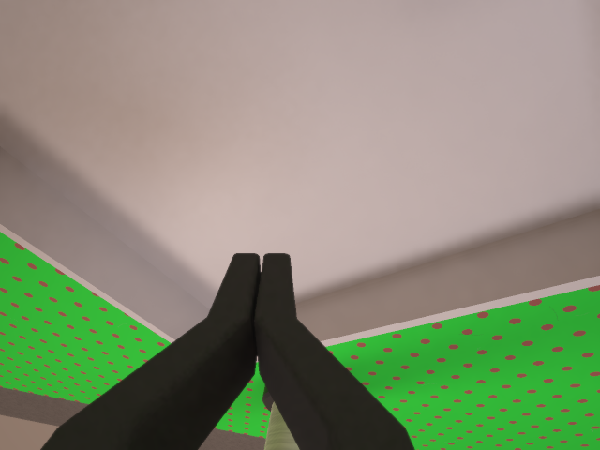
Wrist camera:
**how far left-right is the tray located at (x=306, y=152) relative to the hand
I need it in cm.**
1.4 centimetres to the right.

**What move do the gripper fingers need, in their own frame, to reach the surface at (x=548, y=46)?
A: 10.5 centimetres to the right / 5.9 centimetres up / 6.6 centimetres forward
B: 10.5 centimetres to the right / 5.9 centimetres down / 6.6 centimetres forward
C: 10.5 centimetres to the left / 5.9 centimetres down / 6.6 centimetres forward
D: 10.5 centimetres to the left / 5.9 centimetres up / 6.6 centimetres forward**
A

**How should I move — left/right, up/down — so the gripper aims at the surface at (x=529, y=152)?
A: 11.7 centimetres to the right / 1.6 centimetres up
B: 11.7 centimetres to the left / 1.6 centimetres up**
A

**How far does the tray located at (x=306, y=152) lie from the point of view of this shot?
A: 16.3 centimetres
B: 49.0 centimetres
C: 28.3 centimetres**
A

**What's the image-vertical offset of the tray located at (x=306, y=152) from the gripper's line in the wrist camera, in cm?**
1.2 centimetres up.

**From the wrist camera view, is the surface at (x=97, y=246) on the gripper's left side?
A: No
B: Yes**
B

